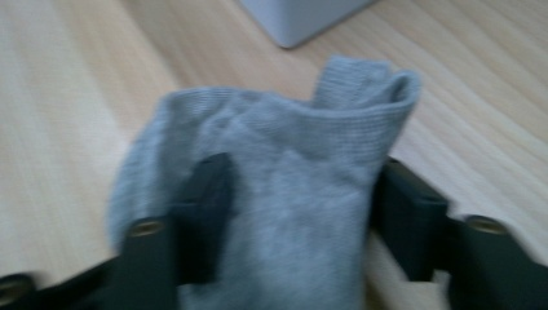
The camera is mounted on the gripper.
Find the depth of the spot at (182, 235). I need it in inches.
Around 2.7 in.

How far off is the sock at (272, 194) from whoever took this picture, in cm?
Around 9.2 cm.

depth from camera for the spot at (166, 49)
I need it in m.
Around 0.142 m.

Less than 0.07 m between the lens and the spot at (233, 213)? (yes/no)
No.

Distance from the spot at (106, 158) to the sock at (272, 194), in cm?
Around 8.2 cm.

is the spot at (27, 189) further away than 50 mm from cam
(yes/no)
Yes.

